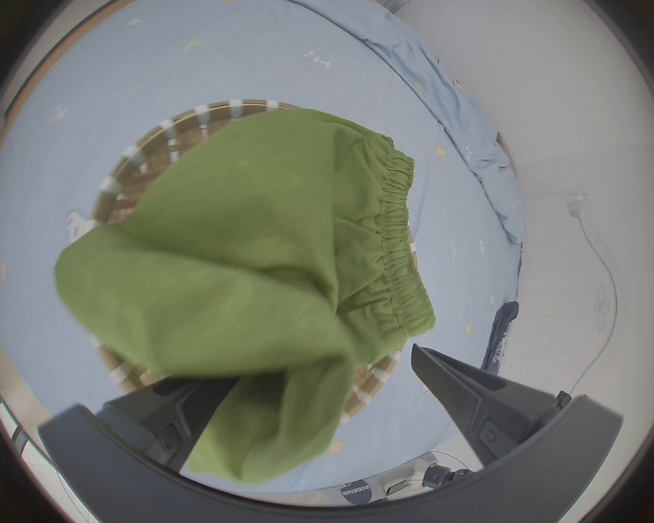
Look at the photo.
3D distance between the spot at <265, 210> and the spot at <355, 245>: 7.7 cm
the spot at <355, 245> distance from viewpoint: 14.1 cm
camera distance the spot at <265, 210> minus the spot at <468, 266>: -30.5 cm
